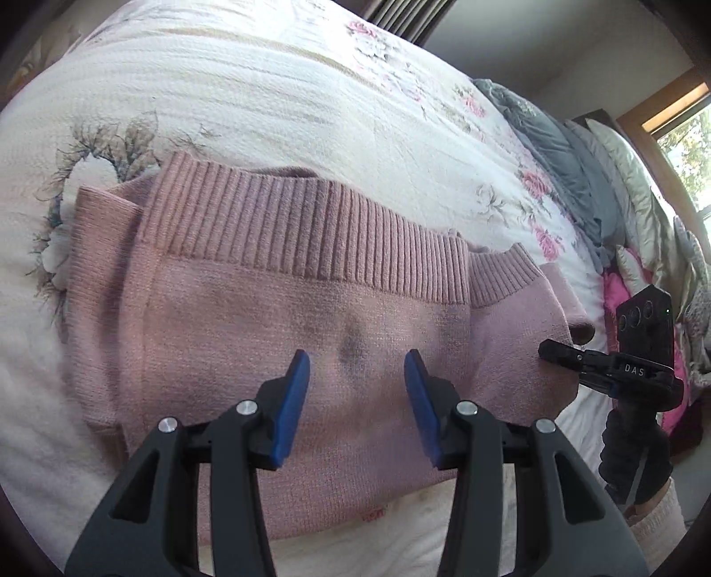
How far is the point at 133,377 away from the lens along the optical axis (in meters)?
0.108

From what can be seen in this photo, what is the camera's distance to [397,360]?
19.4 cm

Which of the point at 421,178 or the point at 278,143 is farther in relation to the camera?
the point at 421,178

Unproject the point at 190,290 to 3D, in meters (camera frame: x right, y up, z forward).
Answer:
(-0.099, 0.001, 0.140)

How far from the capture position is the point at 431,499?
0.212 metres

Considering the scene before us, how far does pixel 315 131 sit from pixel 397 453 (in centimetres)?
30.8

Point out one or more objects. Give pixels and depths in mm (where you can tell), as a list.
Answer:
- floral bedspread (249, 89): 221 mm
- pink cloth (622, 289)
- pink knit sweater (276, 320): 162 mm

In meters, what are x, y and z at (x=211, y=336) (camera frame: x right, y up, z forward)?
(-0.085, -0.026, 0.142)

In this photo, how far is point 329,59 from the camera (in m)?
0.325

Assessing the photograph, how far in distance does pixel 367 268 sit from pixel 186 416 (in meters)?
0.153

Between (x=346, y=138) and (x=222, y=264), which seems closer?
(x=222, y=264)

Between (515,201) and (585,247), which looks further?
(585,247)

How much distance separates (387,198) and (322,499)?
28.1 centimetres

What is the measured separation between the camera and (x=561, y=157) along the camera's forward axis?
67.9 cm

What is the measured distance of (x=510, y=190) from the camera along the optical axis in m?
0.459

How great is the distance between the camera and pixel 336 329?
17.7cm

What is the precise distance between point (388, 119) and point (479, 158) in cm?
22.5

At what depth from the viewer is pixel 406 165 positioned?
0.321 m
